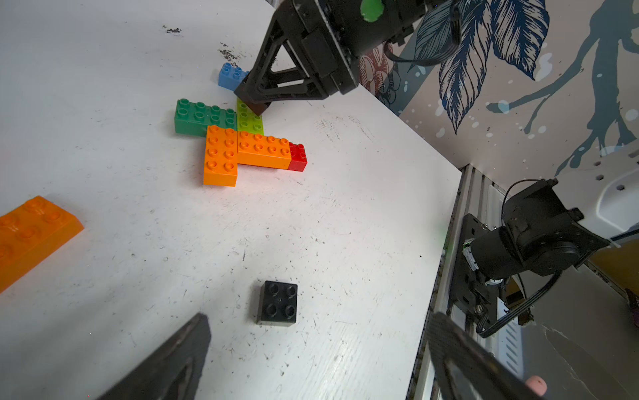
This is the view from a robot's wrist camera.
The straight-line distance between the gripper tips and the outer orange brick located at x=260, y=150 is 20.6 centimeters.
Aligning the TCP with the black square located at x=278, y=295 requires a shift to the left.
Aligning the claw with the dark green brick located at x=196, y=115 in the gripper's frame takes 13.4 centimeters to the left and 4.9 centimeters up.
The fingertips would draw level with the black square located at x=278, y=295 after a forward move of 8.1 centimeters.
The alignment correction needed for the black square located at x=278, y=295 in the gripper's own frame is 3.6 centimeters to the left and 7.9 centimeters down.
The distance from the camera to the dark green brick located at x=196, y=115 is 24.8 centimeters.
